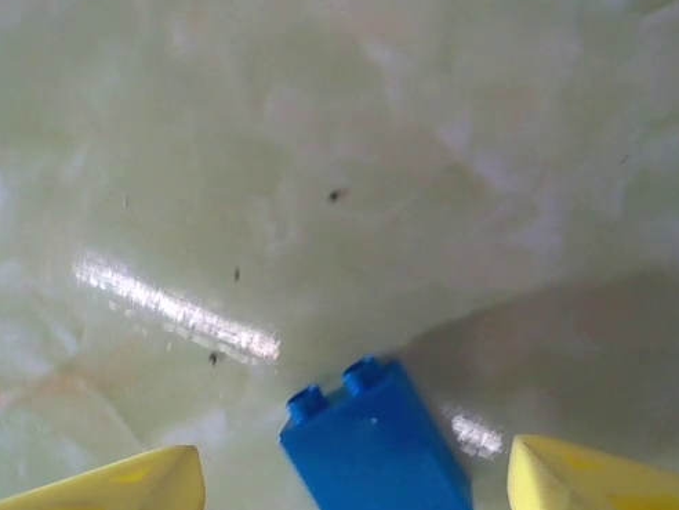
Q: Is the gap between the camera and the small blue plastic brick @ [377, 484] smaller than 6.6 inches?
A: yes
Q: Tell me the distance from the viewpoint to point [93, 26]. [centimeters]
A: 13.7 centimeters
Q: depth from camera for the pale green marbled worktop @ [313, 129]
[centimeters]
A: 13.0 centimeters
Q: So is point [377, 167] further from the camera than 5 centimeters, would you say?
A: yes
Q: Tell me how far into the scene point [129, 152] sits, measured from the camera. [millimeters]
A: 139 millimeters
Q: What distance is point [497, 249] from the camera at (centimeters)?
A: 12.6 centimeters
